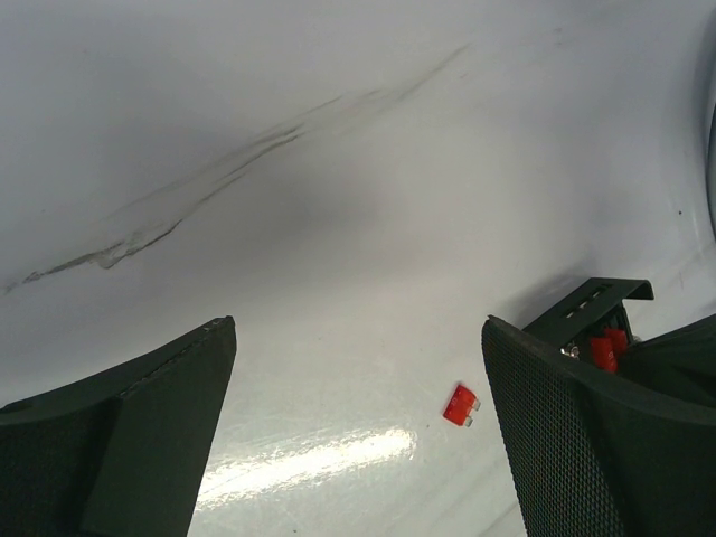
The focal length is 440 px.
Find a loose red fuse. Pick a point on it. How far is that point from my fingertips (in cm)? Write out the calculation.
Where the fingertips would meet: at (339, 323), depth ≈ 15.0 cm
Loose red fuse: at (460, 405), depth ≈ 23.0 cm
Forward = object depth − fingertip depth = 23.0 − 15.0 = 8.0 cm
Right of the fingertips ≈ 6.0 cm
Down from the fingertips ≈ 5.3 cm
Straight-line distance = √(forward² + right² + down²) = √(8.0² + 6.0² + 5.3²) = 11.3 cm
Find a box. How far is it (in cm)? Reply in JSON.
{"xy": [593, 312], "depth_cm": 23.8}
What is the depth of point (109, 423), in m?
0.084
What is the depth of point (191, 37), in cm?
16.7
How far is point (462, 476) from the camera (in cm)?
23.6
